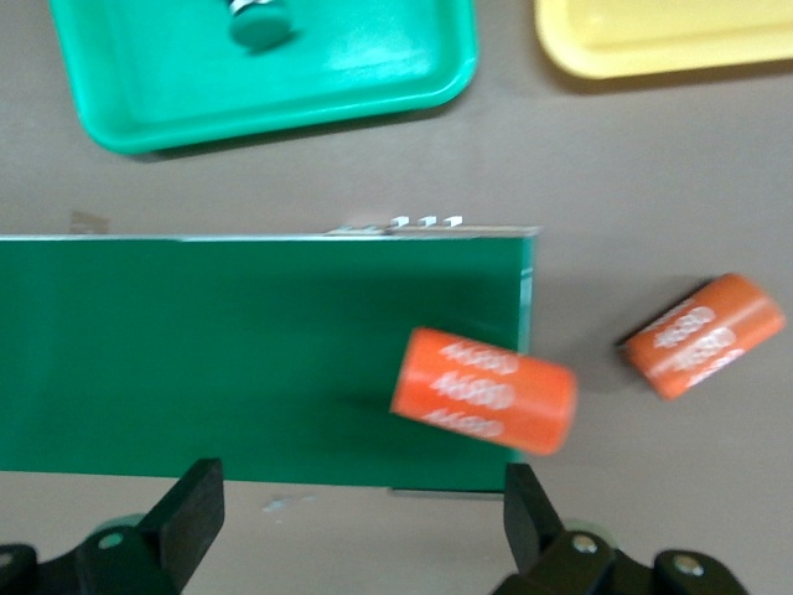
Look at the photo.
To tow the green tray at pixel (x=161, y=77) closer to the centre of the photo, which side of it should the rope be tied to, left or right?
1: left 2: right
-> 2
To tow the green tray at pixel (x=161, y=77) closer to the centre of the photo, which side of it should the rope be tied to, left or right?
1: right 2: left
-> 1
